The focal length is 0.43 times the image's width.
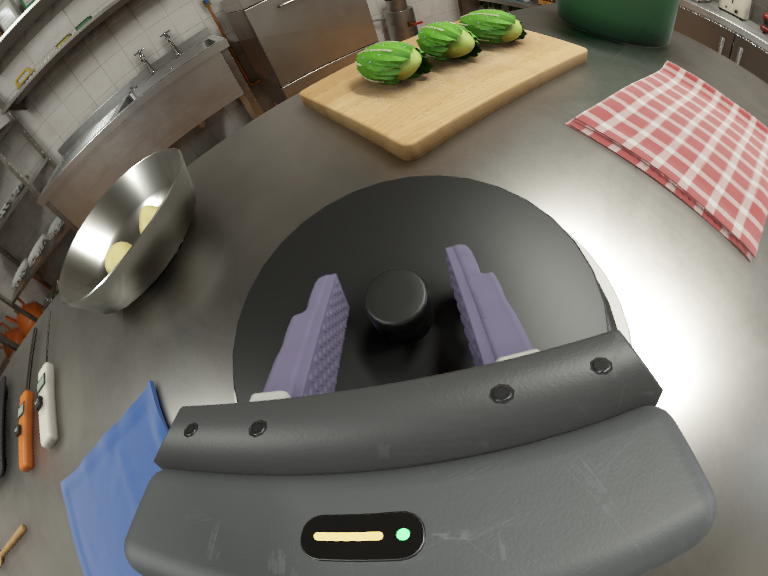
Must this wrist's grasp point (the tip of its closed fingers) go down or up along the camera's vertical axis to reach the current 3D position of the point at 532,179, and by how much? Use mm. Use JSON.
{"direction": "up", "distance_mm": 89}

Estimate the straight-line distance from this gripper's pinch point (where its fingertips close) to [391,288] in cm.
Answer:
1.4

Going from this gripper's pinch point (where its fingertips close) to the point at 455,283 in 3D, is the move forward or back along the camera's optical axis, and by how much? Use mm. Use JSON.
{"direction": "back", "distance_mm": 31}

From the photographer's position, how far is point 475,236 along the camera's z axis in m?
0.17

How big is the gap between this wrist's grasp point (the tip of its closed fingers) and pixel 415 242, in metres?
0.03

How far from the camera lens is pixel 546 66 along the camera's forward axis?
315 mm

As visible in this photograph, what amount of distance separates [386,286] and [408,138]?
20.1 centimetres

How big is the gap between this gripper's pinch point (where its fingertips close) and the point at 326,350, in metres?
0.05

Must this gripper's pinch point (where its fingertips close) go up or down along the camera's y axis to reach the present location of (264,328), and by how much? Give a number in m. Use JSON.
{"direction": "down", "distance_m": 0.026}

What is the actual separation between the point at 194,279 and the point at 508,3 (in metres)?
2.55

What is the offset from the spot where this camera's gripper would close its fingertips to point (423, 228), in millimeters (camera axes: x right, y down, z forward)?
(17, -28, 26)

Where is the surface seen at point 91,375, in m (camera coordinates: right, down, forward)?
(-0.344, 0.103, 0.276)

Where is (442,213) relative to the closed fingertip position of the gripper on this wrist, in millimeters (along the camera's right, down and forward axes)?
(28, -38, 29)

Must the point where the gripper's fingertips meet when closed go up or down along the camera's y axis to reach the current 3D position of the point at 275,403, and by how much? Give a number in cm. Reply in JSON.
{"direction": "down", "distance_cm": 3.0}

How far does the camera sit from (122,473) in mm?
202

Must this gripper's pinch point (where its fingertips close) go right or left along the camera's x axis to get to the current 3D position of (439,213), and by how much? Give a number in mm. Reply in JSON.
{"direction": "right", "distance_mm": 26}

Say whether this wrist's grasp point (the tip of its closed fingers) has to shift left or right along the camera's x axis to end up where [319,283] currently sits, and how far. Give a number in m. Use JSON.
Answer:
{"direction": "left", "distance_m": 0.033}

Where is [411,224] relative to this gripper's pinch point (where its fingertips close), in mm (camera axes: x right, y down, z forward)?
(10, -31, 30)

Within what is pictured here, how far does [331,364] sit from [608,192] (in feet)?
0.86

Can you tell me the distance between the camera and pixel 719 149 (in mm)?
216
